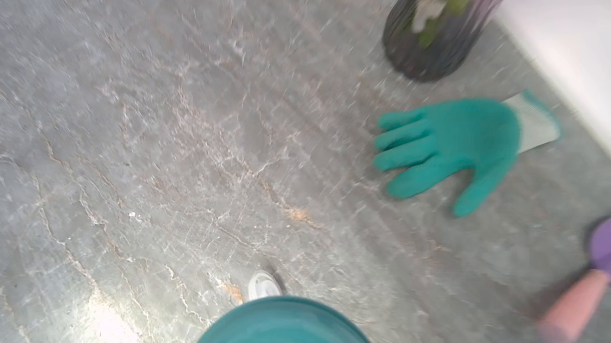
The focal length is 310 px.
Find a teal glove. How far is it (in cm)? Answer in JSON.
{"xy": [444, 138], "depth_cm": 34.2}
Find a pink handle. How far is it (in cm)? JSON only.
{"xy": [560, 327], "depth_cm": 28.0}
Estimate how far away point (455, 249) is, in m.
0.330
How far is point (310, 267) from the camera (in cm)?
31.7
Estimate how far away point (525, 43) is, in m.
0.397
